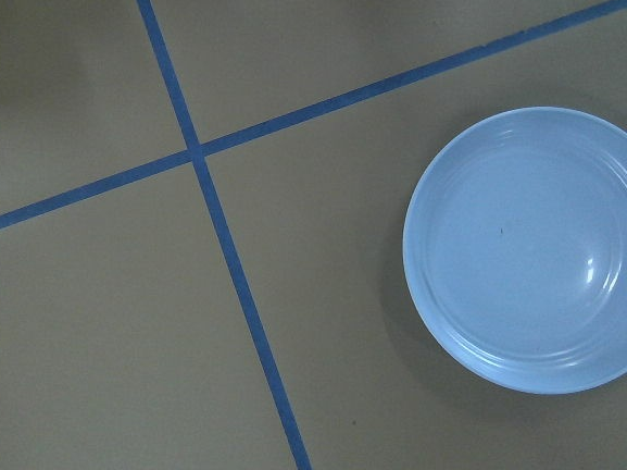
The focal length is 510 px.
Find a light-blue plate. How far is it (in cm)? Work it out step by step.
Location: (514, 242)
Opposite edges: (515, 110), (515, 388)
Size in pixels = 388 − 110 = 278 px
True size ≈ 19.8 cm
Distance = focal length × true size ÷ size in pixels = 510 × 19.8 ÷ 278 = 36.3 cm
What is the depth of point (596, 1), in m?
0.39
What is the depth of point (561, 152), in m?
0.38
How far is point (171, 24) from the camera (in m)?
0.39
